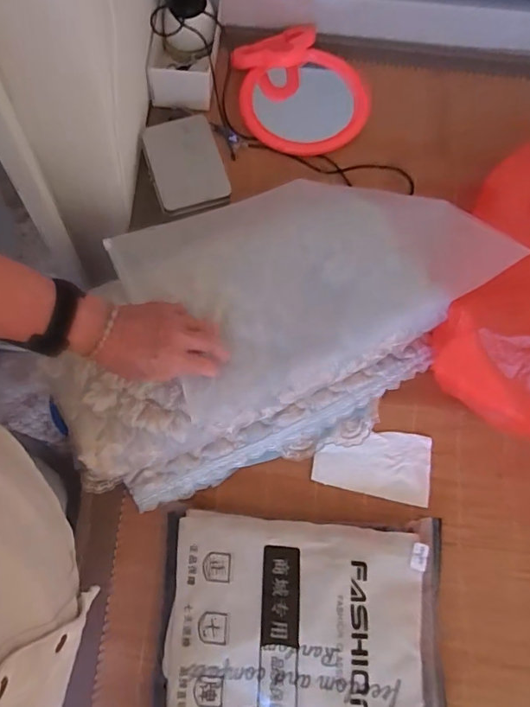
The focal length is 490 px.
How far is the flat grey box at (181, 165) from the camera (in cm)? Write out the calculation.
Edges: (171, 121), (199, 211)
Real size ≈ 13.4 cm
Size in pixels = √((199 - 171)² + (211 - 121)²) = 94 px
Distance from the camera = focal length · real size / size in pixels = 490 · 13.4 / 94 = 69.9 cm
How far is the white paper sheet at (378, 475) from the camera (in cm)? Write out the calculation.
Edges: (313, 456), (430, 475)
Real size ≈ 15.5 cm
Size in pixels = √((430 - 313)² + (475 - 456)²) = 119 px
Distance from the camera = focal length · real size / size in pixels = 490 · 15.5 / 119 = 63.8 cm
